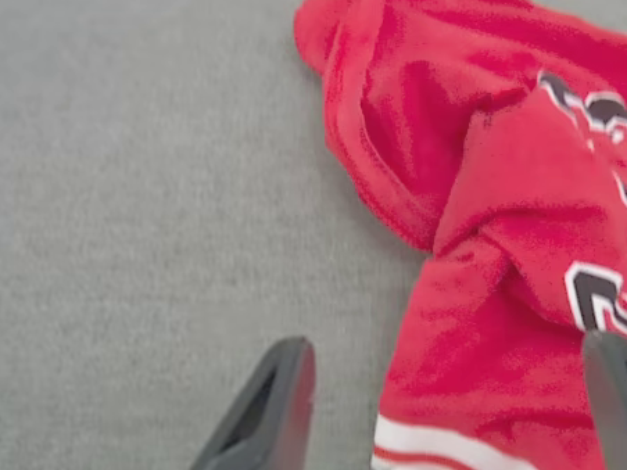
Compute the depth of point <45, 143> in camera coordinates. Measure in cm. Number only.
34.2
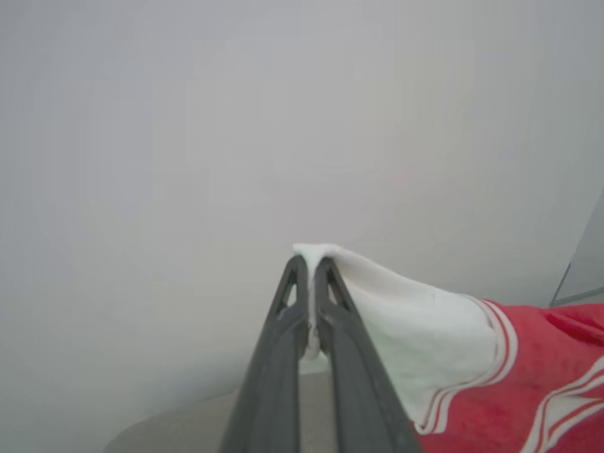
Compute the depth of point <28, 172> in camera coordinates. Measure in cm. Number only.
34.1
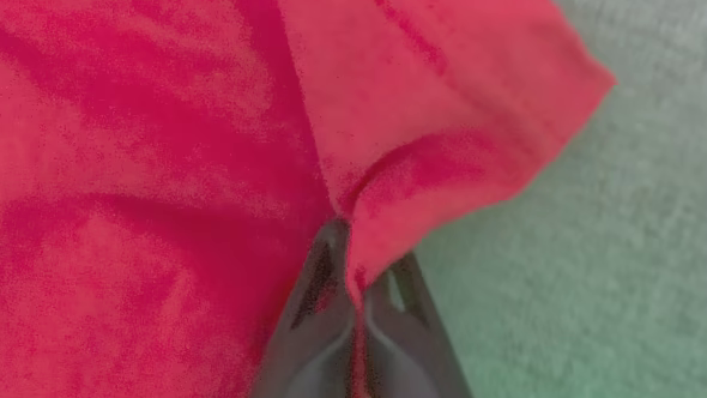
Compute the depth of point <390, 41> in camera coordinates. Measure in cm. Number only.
10.0
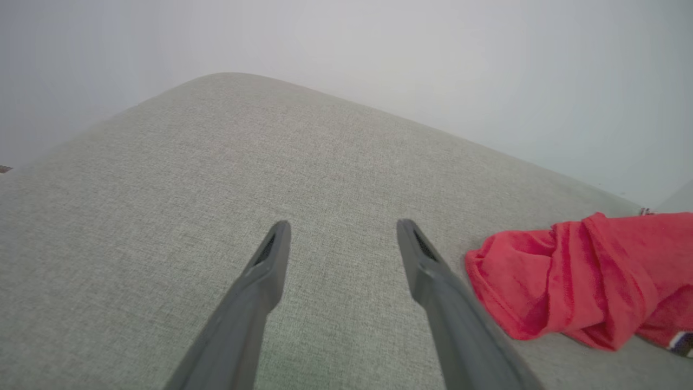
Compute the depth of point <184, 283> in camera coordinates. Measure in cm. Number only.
15.9
